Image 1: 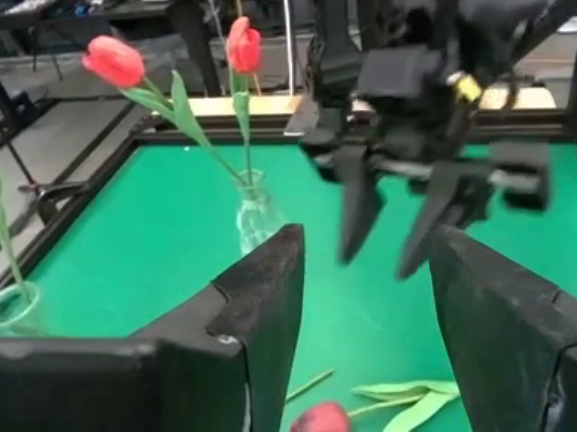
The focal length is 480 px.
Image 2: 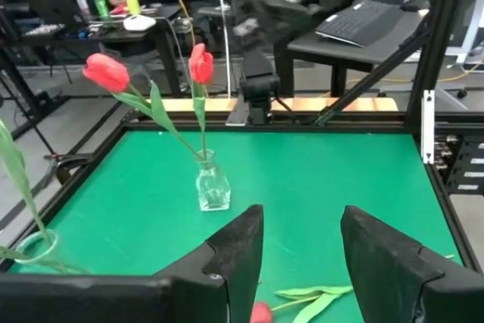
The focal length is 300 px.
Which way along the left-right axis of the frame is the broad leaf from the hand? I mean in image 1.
Right
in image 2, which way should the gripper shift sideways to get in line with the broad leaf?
Right
